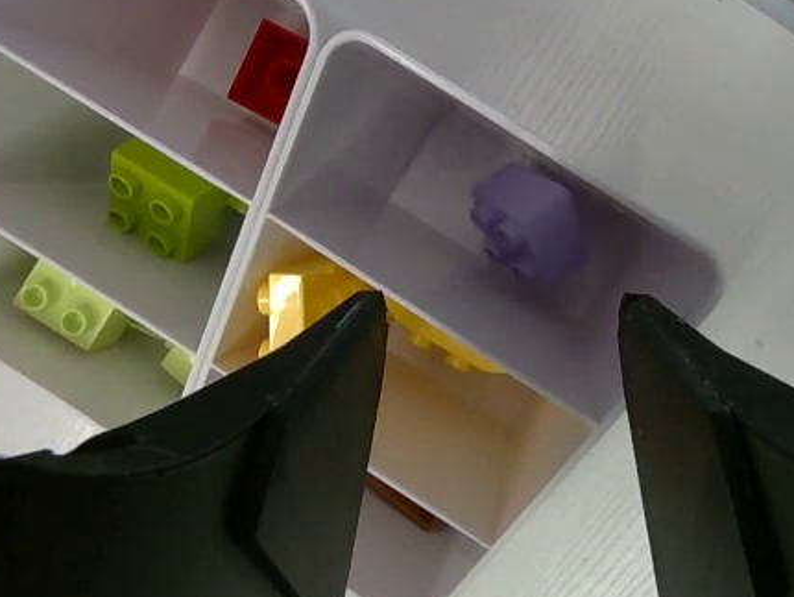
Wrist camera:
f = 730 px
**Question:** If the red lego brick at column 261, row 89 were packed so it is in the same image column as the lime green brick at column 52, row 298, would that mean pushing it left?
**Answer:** yes

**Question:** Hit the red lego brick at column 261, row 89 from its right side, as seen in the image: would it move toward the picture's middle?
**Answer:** no

